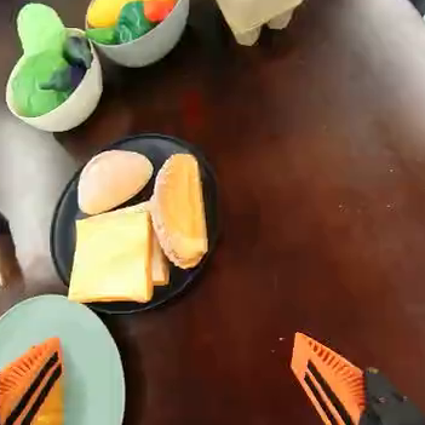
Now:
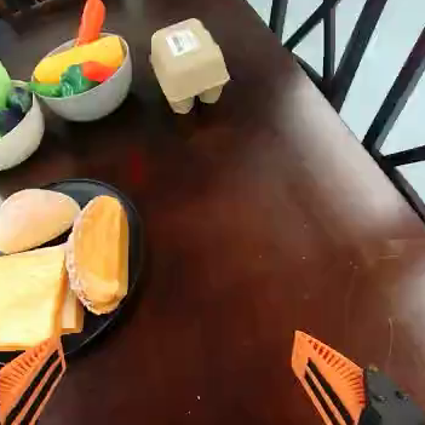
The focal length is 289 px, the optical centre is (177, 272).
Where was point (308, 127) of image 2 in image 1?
[397, 51]
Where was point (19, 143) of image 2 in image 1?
[84, 99]
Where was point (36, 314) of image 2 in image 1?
[131, 270]
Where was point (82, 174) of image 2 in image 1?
[150, 128]
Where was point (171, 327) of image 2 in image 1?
[251, 277]
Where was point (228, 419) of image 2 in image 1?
hidden
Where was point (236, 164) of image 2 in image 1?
[313, 102]
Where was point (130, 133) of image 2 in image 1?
[191, 75]
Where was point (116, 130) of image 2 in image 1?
[176, 72]
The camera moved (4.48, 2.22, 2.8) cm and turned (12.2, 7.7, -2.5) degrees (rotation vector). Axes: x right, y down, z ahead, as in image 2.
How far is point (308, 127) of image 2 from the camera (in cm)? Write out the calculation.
Same point in image 1: (397, 51)
Lens distortion: too large to triangulate
Depth by eye ≈ 39.0 cm
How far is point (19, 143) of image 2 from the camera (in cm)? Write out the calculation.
Same point in image 1: (84, 99)
Lens distortion: small
Corrected for the turn = (84, 99) rotated by (-12.2, -7.7, 2.5) degrees = (57, 164)
Parallax in x = 57 − 19 = 38 px
Pixels from centre = 57 − 177 = -120 px
Depth = (focal length × move right − pixels from centre × move ahead) / parallax = (289 × 4.48 − (-120) × 2.8) / 38 = (1294.72 − (-336)) / 38 = 1630.72 / 38 = 42.9 cm
